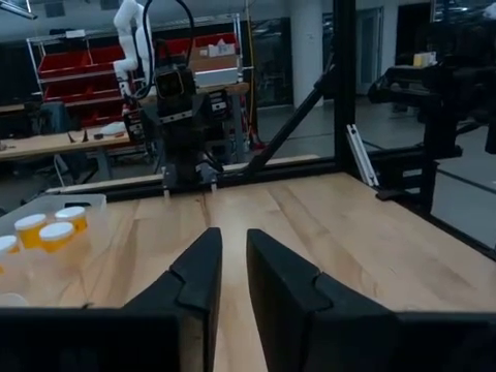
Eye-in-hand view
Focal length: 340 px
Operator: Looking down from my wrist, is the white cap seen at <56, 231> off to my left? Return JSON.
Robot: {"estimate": true}
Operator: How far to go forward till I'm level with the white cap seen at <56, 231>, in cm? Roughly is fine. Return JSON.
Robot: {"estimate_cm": 32}
